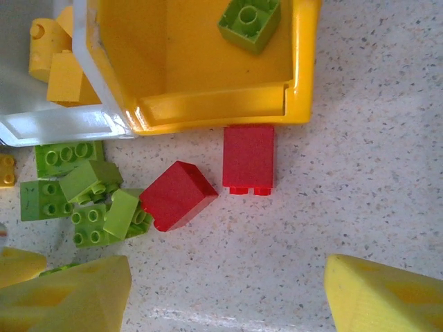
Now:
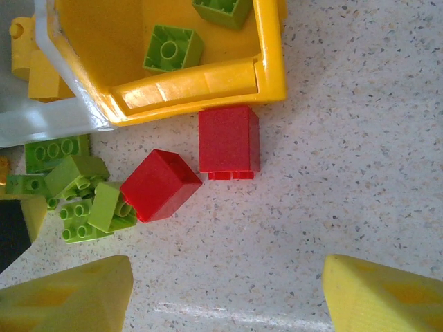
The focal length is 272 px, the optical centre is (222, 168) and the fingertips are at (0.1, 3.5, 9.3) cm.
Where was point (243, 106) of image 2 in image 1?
[268, 126]
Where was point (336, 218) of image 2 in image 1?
[347, 236]
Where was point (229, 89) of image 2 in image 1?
[256, 109]
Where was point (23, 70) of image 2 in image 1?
[42, 71]
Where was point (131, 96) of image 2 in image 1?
[159, 108]
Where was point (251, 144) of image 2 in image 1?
[273, 163]
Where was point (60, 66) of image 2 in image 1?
[93, 75]
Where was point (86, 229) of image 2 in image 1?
[100, 234]
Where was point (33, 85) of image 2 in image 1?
[53, 88]
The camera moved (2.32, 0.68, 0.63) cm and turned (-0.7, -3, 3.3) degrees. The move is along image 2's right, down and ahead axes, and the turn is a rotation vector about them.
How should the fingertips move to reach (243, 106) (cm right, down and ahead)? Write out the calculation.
In image 1: (268, 126)
Lens distortion: small
With the camera's turn undone = (268, 126) rotated by (0.7, 3, -3.3) degrees = (280, 119)
Parallax in x = 280 - 243 = 37 px
Pixels from centre = 280 - 222 = 58 px
Depth = (focal length · move right - pixels from centre · move ahead) / parallax = (272 · 2.32 - 58 · 0.63) / 37 = (631.04 - 36.54) / 37 = 594.5 / 37 = 16.1 cm
Right of the camera = (x - centre x) · depth / focal length = (243 - 222) · 16.1 / 272 = 1.2 cm
Down from the camera = (y - centre y) · depth / focal length = (106 - 168) · 16.1 / 272 = -3.7 cm
From the fingertips = (right, down, depth) - fingertips = (1.2, -3.7, 16.1) - (0.1, 3.5, 9.3) = (1.1, -7.2, 6.8) cm
If I closed now, would that point be between the fingertips? no
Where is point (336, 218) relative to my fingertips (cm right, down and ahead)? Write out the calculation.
In image 1: (347, 236)
Lens distortion: small
With the camera's turn undone = (347, 236) rotated by (0.7, 3, -3.3) degrees = (368, 226)
Parallax in x = 368 - 336 = 32 px
Pixels from centre = 368 - 222 = 146 px
Depth = (focal length · move right - pixels from centre · move ahead) / parallax = (272 · 2.32 - 146 · 0.63) / 32 = (631.04 - 91.98) / 32 = 539.06 / 32 = 16.8 cm
Right of the camera = (x - centre x) · depth / focal length = (336 - 222) · 16.8 / 272 = 7.0 cm
Down from the camera = (y - centre y) · depth / focal length = (218 - 168) · 16.8 / 272 = 3.1 cm
From the fingertips = (right, down, depth) - fingertips = (7.0, 3.1, 16.8) - (0.1, 3.5, 9.3) = (6.9, -0.4, 7.5) cm
If I closed now, would that point be between the fingertips? no
